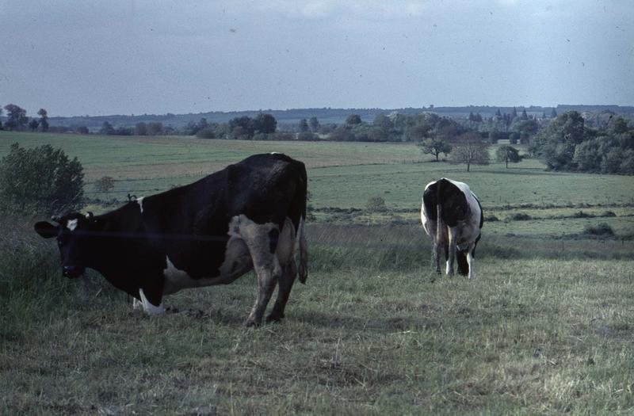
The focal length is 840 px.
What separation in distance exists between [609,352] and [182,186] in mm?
5083

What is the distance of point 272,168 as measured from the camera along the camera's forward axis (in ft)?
31.1

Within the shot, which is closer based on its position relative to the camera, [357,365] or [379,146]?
[357,365]

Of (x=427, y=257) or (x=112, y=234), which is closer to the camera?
(x=112, y=234)

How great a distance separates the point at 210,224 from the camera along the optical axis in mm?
9500

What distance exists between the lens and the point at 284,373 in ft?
23.3

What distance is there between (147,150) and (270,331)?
60.7 ft

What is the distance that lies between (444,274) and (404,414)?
9.68m

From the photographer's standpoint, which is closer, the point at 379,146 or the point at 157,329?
the point at 157,329

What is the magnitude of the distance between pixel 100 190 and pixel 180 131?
8.45 m

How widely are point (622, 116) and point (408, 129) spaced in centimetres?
892

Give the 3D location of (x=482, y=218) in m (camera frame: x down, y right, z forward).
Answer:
(0.21, 3.45, 17.47)

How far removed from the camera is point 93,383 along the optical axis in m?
6.58

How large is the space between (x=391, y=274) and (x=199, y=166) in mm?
10887

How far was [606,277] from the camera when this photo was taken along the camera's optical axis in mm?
14609

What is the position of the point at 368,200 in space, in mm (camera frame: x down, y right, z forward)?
(-264, 1727, 27859)

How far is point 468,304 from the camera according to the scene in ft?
36.0

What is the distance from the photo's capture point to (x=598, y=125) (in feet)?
111

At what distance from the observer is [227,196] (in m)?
9.42

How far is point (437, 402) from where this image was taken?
6332 mm

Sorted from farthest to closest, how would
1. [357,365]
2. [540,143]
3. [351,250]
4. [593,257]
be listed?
[540,143], [593,257], [351,250], [357,365]

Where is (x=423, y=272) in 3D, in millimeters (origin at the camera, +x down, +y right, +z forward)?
(1193, 1957, 15375)

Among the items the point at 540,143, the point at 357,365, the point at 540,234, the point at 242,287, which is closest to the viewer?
the point at 357,365
